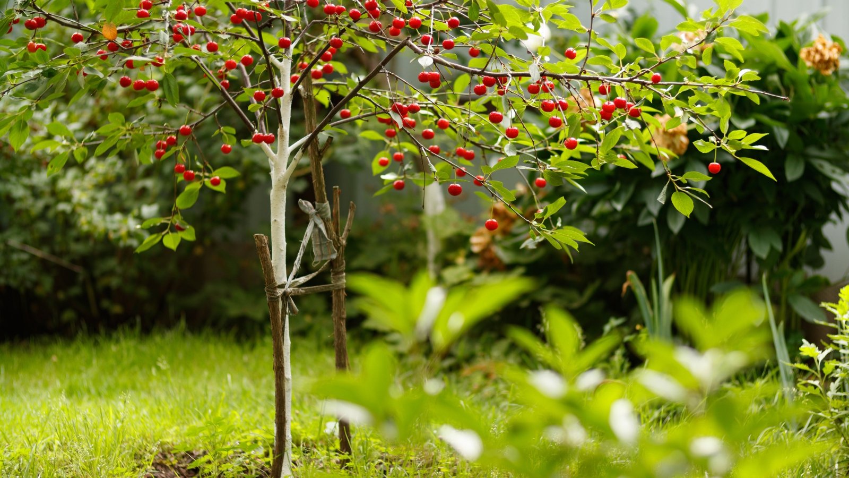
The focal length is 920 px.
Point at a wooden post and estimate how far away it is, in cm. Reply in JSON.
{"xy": [339, 246], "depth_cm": 173.9}
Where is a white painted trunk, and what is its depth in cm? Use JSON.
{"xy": [278, 234], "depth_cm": 165.8}
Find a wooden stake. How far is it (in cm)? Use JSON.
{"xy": [278, 355], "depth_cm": 160.1}
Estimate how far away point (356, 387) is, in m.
0.86
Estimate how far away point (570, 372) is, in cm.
93.3
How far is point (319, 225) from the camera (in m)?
1.69
